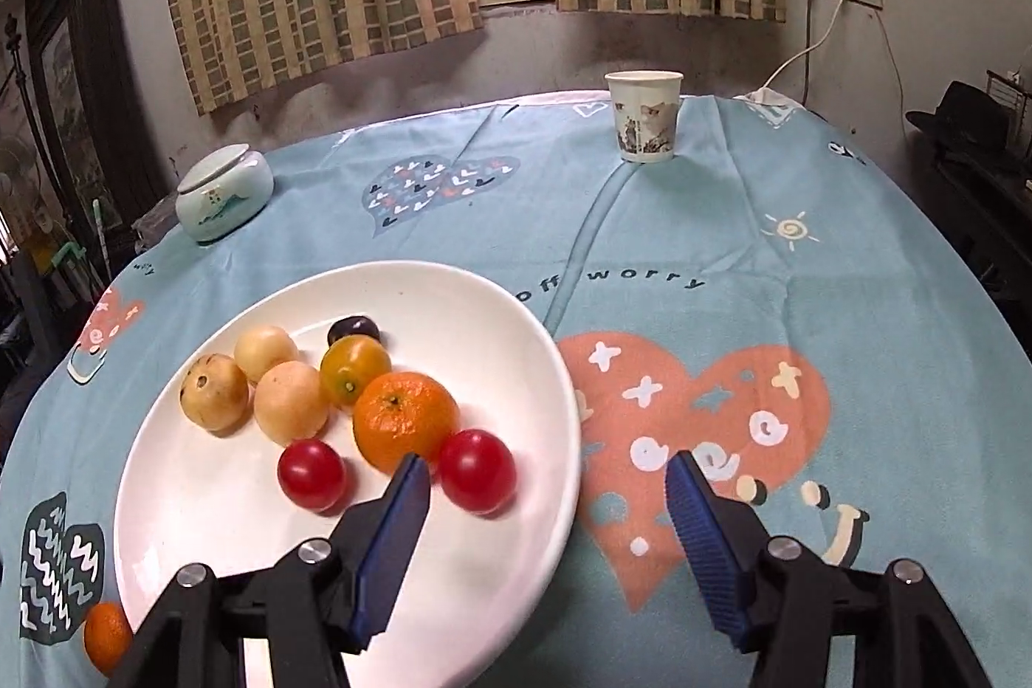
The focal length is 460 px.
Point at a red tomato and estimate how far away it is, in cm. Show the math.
Pixel: (476, 467)
Edges: (446, 441), (506, 500)
Size in the image = √((506 - 446)² + (500 - 441)²) = 84 px
Real size ≈ 3.1 cm
Distance from the camera = focal length · real size / size in the image = 460 · 3.1 / 84 = 17.0 cm
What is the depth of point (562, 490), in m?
0.148
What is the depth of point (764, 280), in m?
0.252
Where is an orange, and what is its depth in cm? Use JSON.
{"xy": [402, 414], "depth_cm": 16.8}
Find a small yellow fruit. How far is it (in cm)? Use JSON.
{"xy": [291, 407], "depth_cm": 19.3}
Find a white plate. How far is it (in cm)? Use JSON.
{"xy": [197, 497], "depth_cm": 18.5}
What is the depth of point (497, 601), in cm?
13.3
